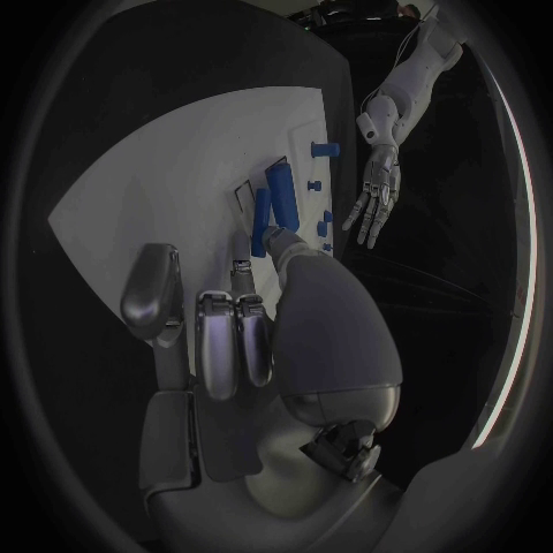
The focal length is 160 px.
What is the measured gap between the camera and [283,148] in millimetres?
168

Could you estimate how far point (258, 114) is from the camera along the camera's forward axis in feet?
0.42

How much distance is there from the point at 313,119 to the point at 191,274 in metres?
0.27

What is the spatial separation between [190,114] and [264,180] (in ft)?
0.30

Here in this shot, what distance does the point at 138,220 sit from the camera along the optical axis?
0.250 ft

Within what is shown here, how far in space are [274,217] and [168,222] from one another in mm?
101

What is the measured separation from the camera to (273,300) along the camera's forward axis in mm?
211

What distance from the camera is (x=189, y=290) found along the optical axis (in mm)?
117

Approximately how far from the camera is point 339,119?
0.968 ft

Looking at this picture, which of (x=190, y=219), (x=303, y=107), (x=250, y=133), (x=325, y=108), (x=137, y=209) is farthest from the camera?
(x=325, y=108)

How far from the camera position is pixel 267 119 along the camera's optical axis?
13.9 cm

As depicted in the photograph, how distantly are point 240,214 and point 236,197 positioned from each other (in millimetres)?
14

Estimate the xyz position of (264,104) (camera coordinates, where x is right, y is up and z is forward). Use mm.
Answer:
(-9, 150, 130)

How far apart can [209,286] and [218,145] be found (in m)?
0.10

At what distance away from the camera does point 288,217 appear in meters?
0.15

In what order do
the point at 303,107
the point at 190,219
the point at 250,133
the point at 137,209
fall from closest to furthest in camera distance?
the point at 137,209, the point at 190,219, the point at 250,133, the point at 303,107

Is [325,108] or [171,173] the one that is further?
[325,108]

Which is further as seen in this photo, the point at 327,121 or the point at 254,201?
the point at 327,121

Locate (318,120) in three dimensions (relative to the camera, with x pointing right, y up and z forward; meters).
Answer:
(0.082, 0.223, 0.217)

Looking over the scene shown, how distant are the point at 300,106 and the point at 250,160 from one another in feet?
0.43

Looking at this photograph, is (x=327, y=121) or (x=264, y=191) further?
(x=327, y=121)

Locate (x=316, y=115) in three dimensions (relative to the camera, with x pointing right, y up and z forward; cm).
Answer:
(7.6, 22.3, 20.9)

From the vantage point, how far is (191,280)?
0.12 m
